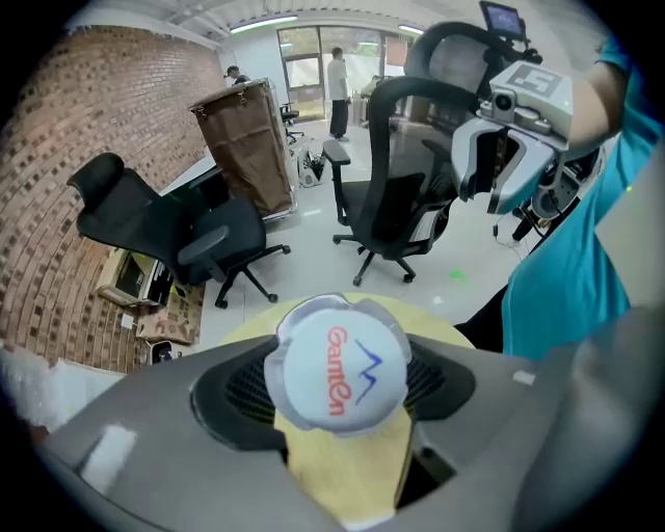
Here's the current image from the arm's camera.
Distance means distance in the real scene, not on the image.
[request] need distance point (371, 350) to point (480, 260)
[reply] Close to 155.8 centimetres.
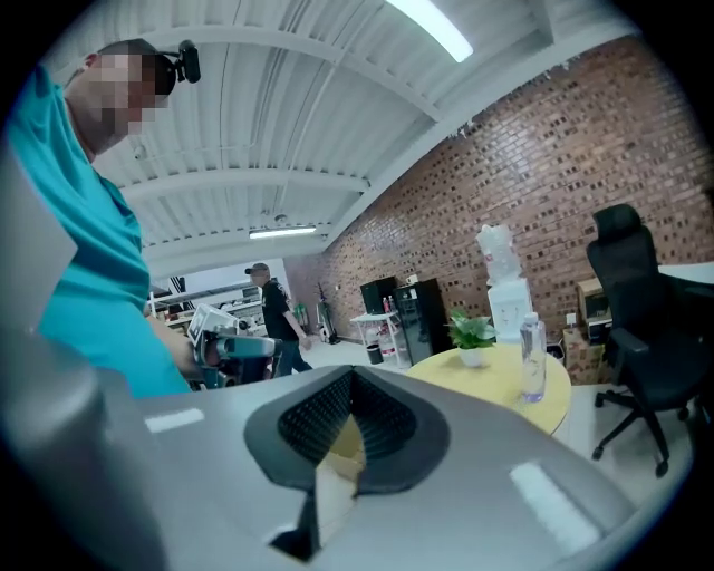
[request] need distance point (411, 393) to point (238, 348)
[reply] Close to 25.5 centimetres.
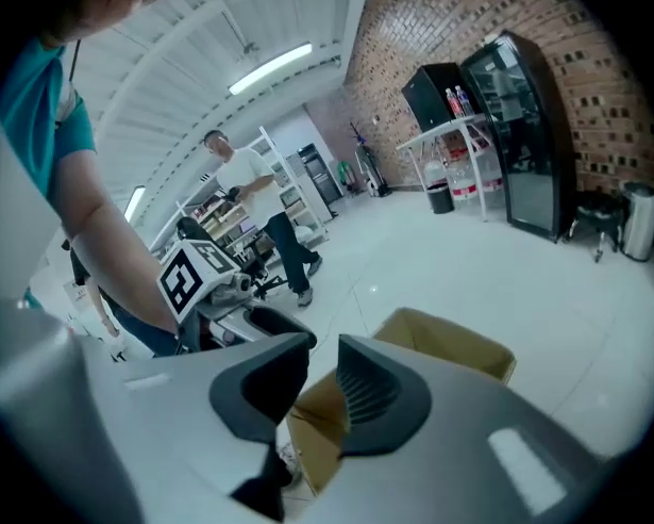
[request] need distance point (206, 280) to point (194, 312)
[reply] Close to 4.4 centimetres.
